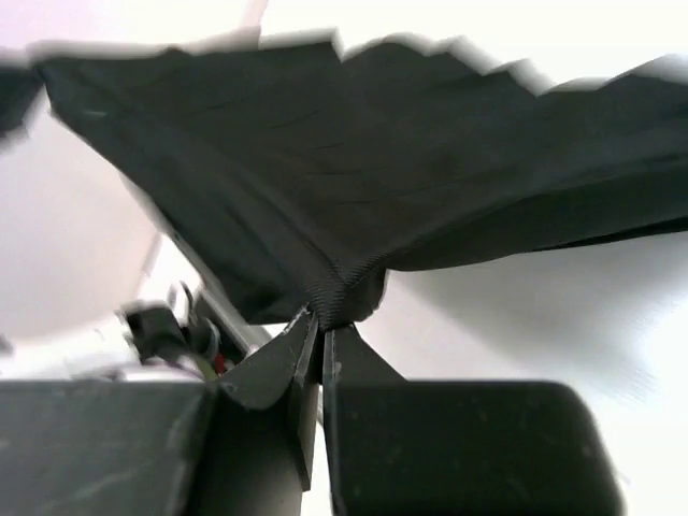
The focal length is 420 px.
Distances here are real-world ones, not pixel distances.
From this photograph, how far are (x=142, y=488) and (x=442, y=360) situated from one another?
0.45 m

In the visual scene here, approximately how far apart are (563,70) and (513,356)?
0.28m

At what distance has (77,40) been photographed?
0.66m

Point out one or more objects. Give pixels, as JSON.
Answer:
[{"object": "clothing", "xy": [355, 183]}]

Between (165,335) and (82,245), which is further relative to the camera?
(82,245)

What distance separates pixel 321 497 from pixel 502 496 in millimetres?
574

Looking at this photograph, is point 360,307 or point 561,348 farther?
point 561,348

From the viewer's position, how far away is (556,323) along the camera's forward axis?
38.3cm

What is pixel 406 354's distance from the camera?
48.4 centimetres

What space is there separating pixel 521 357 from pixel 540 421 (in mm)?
404

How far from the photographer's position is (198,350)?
0.71 metres

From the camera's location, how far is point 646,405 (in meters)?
0.33

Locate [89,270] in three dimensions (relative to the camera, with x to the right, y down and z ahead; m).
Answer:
(-0.499, 0.012, 0.818)

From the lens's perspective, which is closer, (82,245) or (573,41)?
(573,41)

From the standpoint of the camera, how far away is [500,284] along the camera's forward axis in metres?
0.42

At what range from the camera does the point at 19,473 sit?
30 mm

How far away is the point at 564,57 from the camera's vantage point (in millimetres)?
409

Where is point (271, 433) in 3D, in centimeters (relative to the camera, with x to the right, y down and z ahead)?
(-1.0, 2.2, 5.5)
